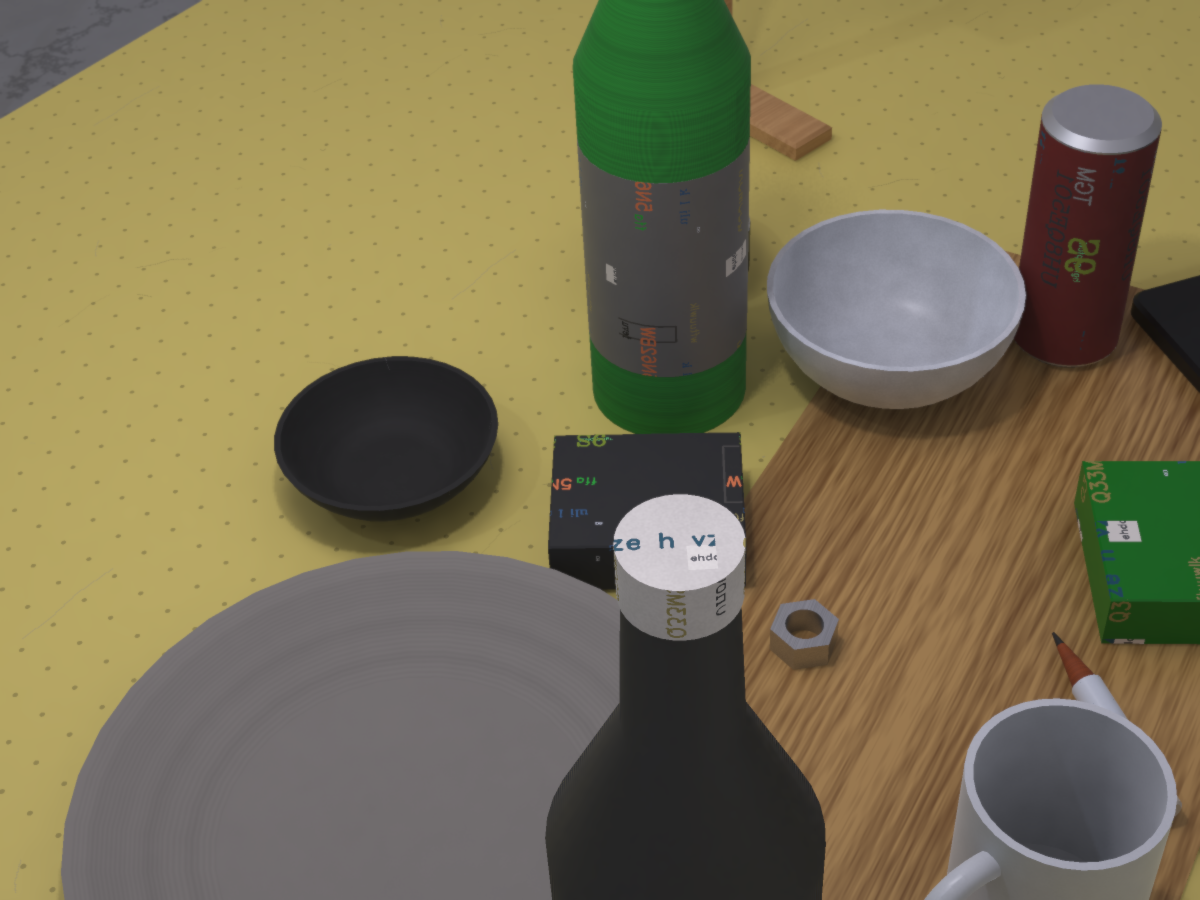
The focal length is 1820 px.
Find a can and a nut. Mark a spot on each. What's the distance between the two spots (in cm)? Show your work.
Can: pixel (1085, 221), depth ≈ 83.0 cm
Nut: pixel (808, 621), depth ≈ 77.8 cm
Difference in the image plane ≈ 22.2 cm
Depth difference = 83.0 - 77.8 = 5.2 cm
Straight-line distance = sqrt(difference in the image plane^2 + depth difference^2) = sqrt(22.2^2 + 5.2^2) = 22.8 cm
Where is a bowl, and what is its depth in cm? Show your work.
Pixel: (386, 437)
Opposite edges: (274, 438), (495, 438)
Size in the image = 495 - 274 = 221 px
True size ≈ 10.3 cm
Distance = focal length * true size / size in the image = 1820 * 10.3 / 221 = 84.8 cm
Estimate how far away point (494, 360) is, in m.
0.921
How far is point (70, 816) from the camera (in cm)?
70.1
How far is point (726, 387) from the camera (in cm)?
86.7
